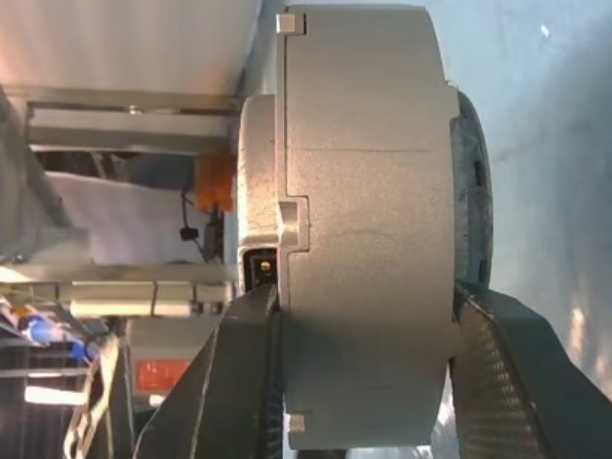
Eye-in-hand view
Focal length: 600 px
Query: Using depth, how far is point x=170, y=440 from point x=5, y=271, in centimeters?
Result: 93.8
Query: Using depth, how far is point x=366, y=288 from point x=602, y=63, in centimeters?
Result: 11.1
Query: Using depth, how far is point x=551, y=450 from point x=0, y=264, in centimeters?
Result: 95.5
